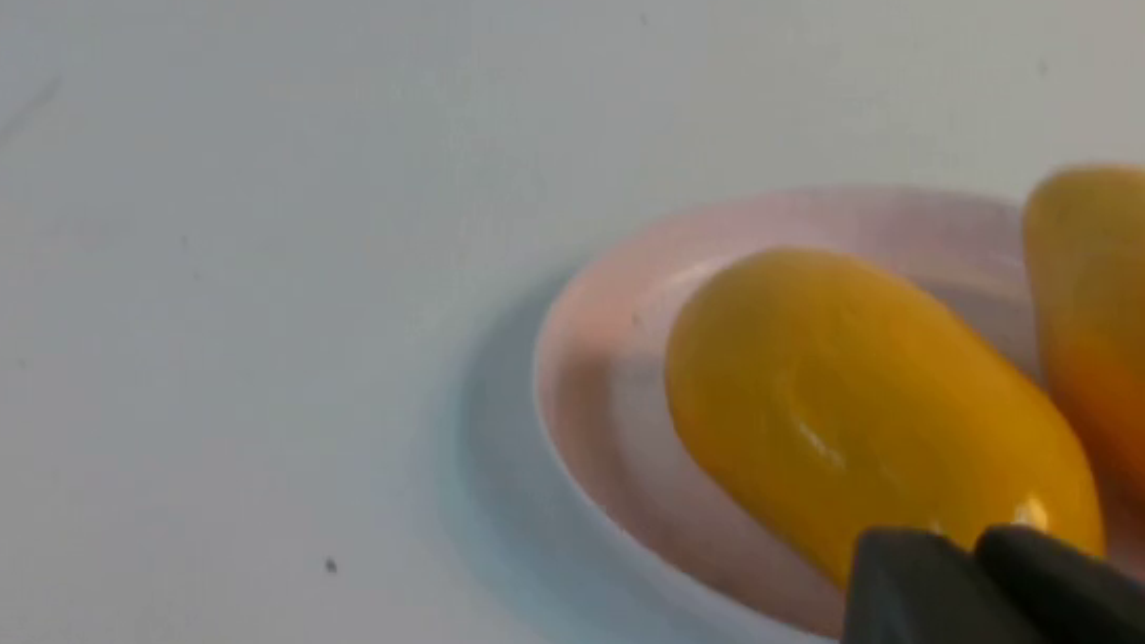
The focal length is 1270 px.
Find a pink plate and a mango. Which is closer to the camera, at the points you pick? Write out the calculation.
Pink plate: pixel (712, 558), depth: about 29.2 cm
Mango: pixel (834, 398), depth: about 25.5 cm
Compare the depths: 25.5 < 29.2
Closer: mango
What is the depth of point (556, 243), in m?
0.401
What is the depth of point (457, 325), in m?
0.369
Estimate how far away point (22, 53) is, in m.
0.538
